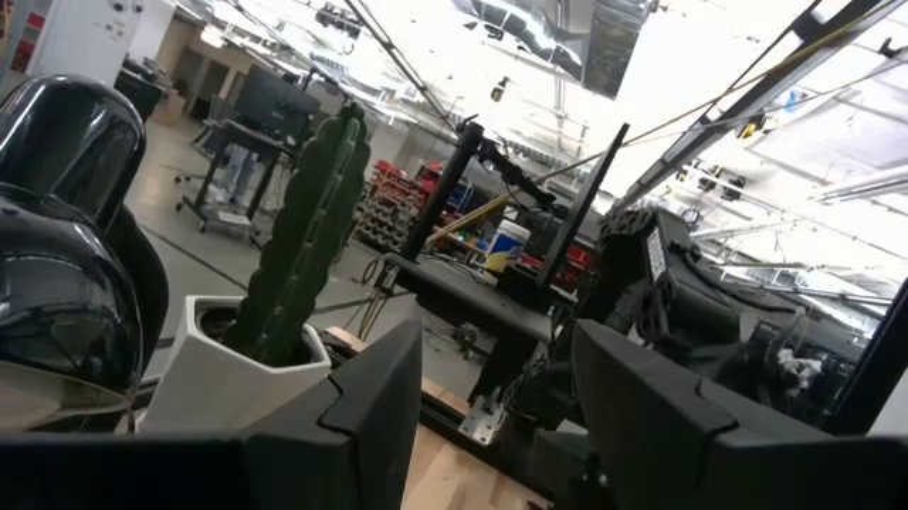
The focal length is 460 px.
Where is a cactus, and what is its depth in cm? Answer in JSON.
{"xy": [288, 281], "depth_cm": 39.7}
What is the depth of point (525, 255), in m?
1.488
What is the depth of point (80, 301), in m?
0.190
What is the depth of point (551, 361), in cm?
66.7
